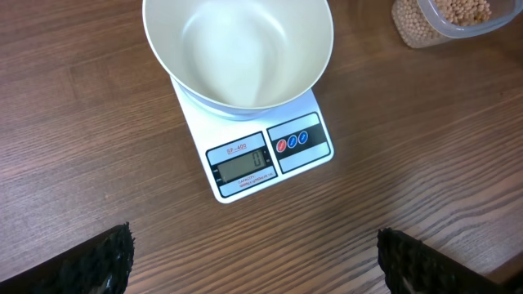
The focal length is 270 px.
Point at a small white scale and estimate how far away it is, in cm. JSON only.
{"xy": [258, 150], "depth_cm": 29.7}
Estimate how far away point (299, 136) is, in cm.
31.1
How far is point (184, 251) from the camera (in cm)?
28.2
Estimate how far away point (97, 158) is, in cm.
27.9
